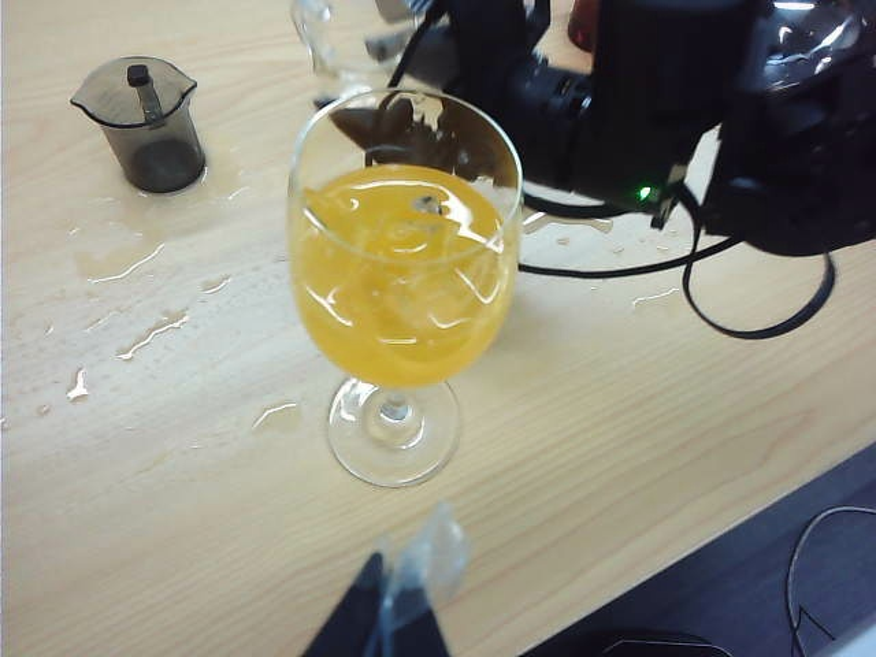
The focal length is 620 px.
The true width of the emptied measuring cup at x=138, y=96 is 6.1 cm.
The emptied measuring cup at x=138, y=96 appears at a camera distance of 38.7 cm.
